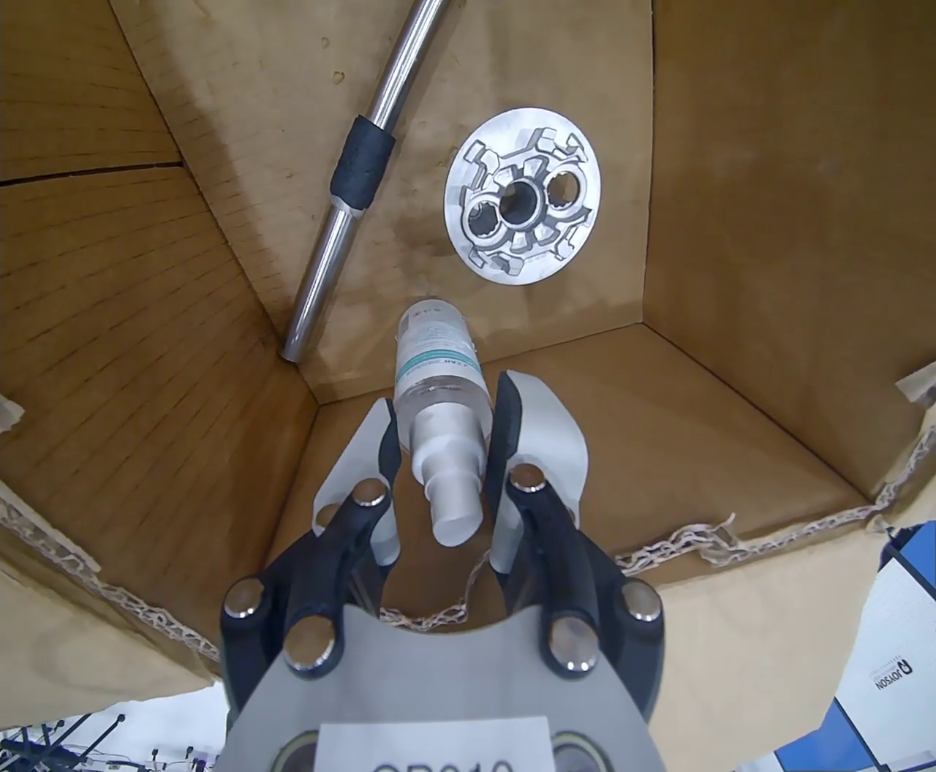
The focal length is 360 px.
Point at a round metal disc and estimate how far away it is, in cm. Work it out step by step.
Position in the image: (524, 180)
Edges: (522, 108), (522, 284)
Span in the image = 284 − 108 = 176 px
True span ≈ 8.8 cm
Distance = focal length × true span / span in the image = 360 × 8.8 / 176 = 18.0 cm
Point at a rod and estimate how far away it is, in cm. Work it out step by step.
Position in the image: (362, 164)
Edges: (336, 167), (379, 184)
Span in the image = √((379 − 336)² + (184 − 167)²) = 46 px
True span ≈ 2.0 cm
Distance = focal length × true span / span in the image = 360 × 2.0 / 46 = 15.7 cm
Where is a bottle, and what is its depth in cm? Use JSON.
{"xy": [447, 422], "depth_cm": 10.9}
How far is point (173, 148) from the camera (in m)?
0.16
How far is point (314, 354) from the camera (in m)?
0.23
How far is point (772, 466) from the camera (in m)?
0.14
